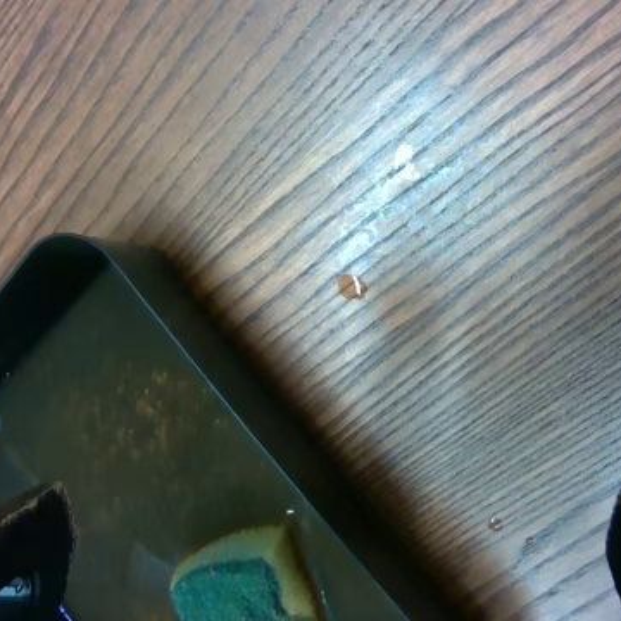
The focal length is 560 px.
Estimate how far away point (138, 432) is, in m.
0.25
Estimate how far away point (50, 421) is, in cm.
26.7
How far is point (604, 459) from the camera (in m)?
0.20
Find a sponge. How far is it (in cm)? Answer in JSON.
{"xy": [237, 580], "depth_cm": 22.1}
